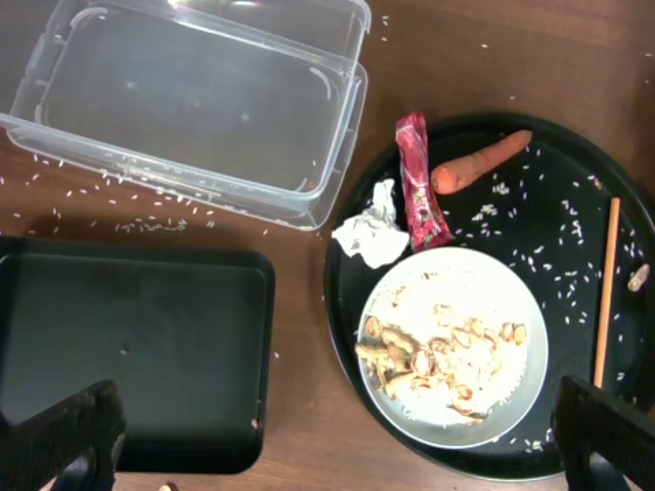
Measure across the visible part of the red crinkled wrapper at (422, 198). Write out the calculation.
Actual size ≈ 12.9 cm
Opposite edges: (402, 119), (434, 246)
Size in pixels = sqrt((434 - 402)^2 + (246 - 119)^2) = 131 px
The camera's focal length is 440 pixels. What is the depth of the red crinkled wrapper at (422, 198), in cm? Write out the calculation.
Distance = focal length * actual size / size in pixels = 440 * 12.9 / 131 = 43.3 cm
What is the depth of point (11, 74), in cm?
41.1
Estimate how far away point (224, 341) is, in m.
0.416
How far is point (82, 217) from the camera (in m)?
0.422
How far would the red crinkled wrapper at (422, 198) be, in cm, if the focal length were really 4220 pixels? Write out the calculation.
Distance = focal length * actual size / size in pixels = 4220 * 12.9 / 131 = 415.6 cm
